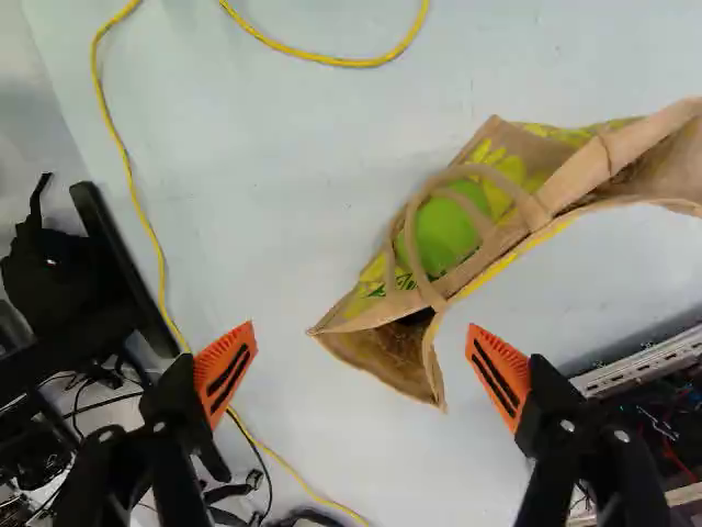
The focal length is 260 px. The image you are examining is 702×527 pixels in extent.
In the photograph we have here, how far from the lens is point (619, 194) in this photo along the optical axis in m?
0.27

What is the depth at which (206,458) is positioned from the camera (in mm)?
1097

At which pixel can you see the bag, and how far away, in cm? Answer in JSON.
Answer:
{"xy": [510, 181], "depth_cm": 30.4}

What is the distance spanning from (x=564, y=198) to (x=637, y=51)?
1.214 ft

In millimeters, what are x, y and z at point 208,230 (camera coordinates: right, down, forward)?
(-401, -117, 686)

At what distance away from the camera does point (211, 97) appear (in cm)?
54.9

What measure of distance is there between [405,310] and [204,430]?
249 mm

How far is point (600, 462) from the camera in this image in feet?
0.33

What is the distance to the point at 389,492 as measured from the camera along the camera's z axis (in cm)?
97.4

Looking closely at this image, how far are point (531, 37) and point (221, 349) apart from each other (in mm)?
604

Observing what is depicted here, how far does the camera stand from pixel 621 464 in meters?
0.09

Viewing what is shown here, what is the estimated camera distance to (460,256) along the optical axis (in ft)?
1.25

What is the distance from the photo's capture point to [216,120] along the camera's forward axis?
0.57 metres

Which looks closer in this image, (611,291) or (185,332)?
(611,291)

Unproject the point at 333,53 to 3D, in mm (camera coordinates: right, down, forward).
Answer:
(-51, -403, 473)

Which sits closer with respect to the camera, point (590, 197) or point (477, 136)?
point (590, 197)

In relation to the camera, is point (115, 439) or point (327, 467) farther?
point (327, 467)

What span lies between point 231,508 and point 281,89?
5.687 ft

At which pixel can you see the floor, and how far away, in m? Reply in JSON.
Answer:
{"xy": [274, 209], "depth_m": 0.625}
